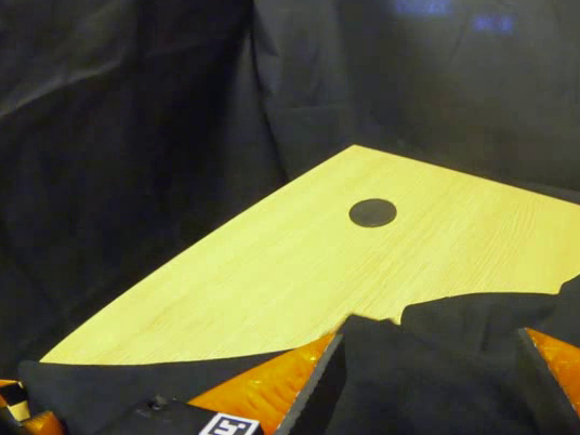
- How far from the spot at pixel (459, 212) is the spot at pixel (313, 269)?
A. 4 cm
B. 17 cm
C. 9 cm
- B. 17 cm
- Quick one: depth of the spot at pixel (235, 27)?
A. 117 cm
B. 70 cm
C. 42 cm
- B. 70 cm
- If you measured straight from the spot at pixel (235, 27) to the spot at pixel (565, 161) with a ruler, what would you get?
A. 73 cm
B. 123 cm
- A. 73 cm
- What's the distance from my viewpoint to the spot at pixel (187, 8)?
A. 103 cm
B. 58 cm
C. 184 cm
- B. 58 cm
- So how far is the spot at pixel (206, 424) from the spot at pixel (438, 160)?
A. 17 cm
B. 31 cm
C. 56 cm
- C. 56 cm
